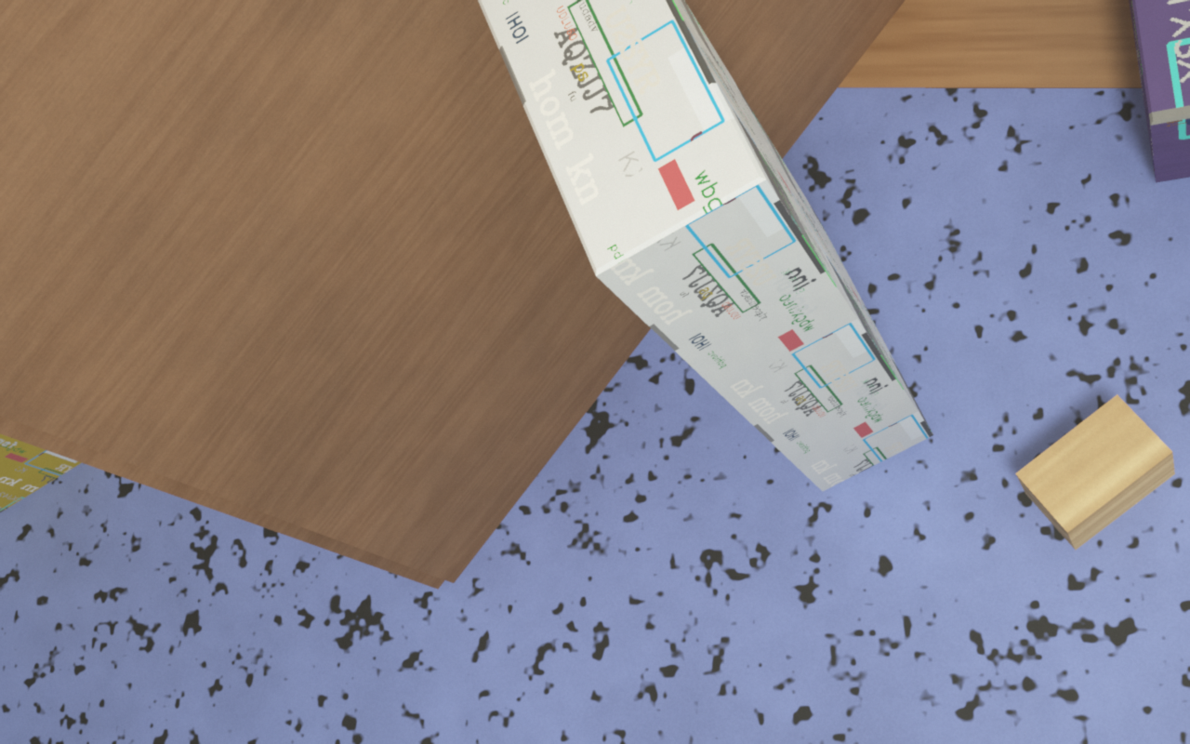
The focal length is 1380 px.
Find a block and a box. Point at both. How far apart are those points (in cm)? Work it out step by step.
Block: at (1097, 471), depth ~ 38.4 cm
Box: at (705, 225), depth ~ 27.6 cm
Difference in the image plane ~ 13.1 cm
Depth difference = 38.4 - 27.6 = 10.8 cm
Distance = sqrt(difference in the image plane**2 + depth difference**2) = sqrt(13.1**2 + 10.8**2) = 17.0 cm
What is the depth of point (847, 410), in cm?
38.7
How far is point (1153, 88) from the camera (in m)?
0.395
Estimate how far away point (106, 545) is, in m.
0.547
